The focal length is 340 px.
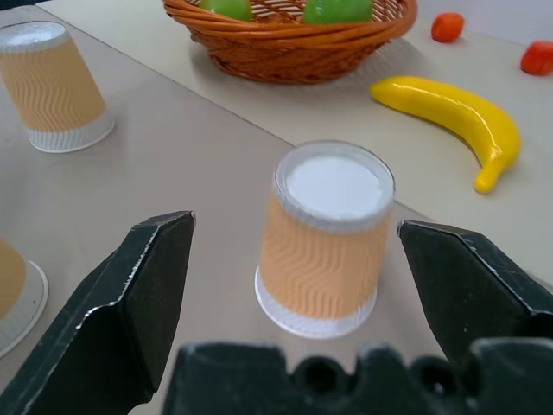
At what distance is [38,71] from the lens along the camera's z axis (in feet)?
0.810

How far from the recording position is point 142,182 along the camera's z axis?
264 millimetres

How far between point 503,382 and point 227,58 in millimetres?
368

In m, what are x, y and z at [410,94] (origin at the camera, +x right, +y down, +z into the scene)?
(0.131, -0.106, 0.325)

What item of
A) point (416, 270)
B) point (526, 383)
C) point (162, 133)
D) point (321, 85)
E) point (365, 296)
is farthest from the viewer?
point (321, 85)

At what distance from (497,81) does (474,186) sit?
213 mm

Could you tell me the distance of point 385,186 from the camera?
0.146 metres

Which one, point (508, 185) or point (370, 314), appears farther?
point (508, 185)

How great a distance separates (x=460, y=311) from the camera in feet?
0.244

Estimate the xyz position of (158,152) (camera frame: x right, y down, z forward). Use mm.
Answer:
(-98, -45, 291)

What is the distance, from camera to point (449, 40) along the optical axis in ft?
1.542

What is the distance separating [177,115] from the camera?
1.090 feet

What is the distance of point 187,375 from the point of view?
0.155ft

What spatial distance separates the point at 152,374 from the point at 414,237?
0.072 meters

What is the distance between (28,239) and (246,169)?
0.522 ft

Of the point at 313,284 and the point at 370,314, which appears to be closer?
the point at 313,284

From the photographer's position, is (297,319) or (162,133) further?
(162,133)

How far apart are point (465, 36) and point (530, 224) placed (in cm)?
37.2

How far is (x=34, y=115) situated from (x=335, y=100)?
27.1 centimetres

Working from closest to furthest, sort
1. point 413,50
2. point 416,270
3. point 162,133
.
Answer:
point 416,270 → point 162,133 → point 413,50

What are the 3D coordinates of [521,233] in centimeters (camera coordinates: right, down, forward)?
(17.3, 1.9, 23.6)

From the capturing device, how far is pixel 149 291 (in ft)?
0.218

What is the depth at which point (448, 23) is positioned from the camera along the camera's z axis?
0.458 metres
